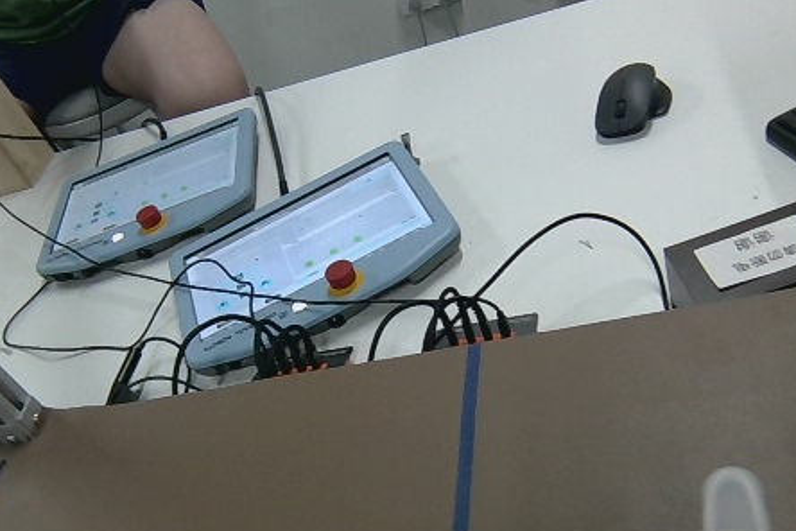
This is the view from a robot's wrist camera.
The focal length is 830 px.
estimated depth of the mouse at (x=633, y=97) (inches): 33.7
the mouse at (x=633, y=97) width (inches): 3.1
